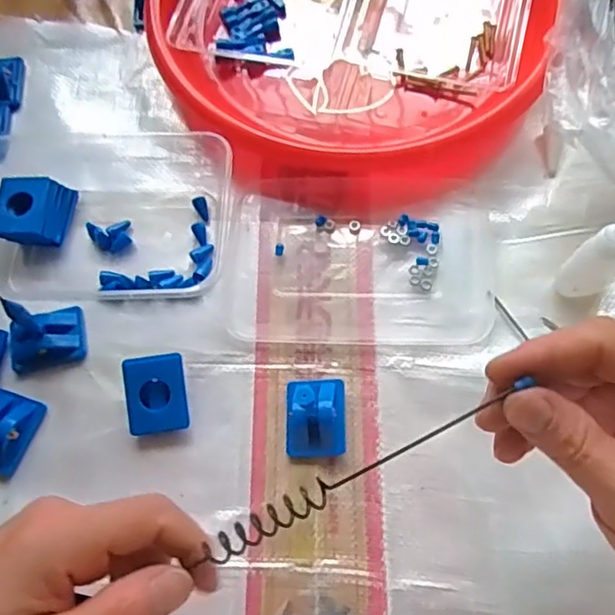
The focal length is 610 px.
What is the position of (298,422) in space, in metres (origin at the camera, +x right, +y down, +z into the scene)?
(-0.005, 0.065, 0.346)

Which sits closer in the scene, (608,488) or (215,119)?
(608,488)

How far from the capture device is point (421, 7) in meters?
0.52

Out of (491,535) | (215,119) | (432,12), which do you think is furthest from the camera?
(432,12)

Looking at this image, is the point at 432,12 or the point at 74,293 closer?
the point at 74,293

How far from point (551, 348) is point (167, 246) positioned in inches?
10.72

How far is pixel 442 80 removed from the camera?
44.1 centimetres

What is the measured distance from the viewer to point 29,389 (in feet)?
1.27

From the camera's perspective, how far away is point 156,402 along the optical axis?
1.182 feet

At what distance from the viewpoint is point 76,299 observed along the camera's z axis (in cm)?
40.2

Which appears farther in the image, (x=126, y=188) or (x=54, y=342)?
(x=126, y=188)

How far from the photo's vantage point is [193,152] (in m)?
0.44

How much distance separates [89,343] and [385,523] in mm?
212

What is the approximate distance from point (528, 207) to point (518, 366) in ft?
0.68

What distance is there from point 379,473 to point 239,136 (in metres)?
0.25

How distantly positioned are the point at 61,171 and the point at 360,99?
221mm

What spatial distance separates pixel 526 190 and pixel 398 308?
0.12m

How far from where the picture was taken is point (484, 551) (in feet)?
1.06

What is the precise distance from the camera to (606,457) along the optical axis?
0.698 ft

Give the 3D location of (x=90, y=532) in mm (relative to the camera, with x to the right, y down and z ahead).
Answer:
(-83, 87, 241)

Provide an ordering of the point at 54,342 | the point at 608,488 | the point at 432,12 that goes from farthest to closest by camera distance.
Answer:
the point at 432,12 → the point at 54,342 → the point at 608,488

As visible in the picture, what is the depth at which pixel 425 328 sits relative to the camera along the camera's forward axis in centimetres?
37.5

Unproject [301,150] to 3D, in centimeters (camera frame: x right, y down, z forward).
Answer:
(-0.4, -11.2, 43.5)
